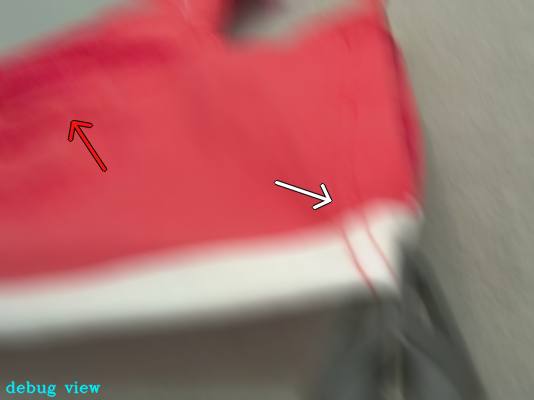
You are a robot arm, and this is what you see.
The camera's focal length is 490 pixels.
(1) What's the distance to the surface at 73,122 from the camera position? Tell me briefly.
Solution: I'd say 267 mm.
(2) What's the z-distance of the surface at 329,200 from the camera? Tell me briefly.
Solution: The camera is 135 mm from the surface at 329,200.
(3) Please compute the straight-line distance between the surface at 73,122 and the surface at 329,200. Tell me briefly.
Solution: approx 177 mm
